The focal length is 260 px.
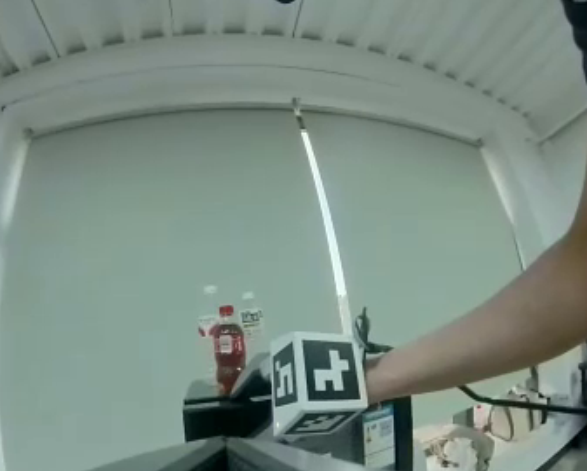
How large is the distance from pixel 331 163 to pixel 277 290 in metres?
0.859

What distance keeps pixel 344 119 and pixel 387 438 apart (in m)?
1.874

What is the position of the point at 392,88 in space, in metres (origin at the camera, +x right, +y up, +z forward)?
(0.724, 1.047, 1.888)

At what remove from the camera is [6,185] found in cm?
95.6

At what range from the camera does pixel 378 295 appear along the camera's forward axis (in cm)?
136.4

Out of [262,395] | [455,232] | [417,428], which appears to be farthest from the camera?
[455,232]

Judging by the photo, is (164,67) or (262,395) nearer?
(262,395)

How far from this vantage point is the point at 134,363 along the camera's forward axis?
88.2cm

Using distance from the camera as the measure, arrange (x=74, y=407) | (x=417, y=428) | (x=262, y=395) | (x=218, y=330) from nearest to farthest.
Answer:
(x=262, y=395)
(x=218, y=330)
(x=74, y=407)
(x=417, y=428)

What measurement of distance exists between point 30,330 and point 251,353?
1134 millimetres

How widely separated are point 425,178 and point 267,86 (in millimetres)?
1173

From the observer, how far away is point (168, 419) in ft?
2.707

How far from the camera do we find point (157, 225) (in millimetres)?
1180

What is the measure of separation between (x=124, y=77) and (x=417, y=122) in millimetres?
2005

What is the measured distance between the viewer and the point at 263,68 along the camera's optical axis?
158.2 centimetres

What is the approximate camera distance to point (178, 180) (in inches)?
51.97

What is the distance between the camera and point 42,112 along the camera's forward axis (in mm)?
1175

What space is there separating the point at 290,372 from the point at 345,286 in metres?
1.162

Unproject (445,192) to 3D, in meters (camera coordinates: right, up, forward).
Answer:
(1.051, 0.327, 1.868)

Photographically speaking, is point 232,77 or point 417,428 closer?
point 417,428

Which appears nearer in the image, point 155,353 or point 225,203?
point 155,353

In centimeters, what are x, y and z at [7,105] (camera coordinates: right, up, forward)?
(-164.8, 99.0, 104.1)

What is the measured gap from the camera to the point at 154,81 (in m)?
1.393
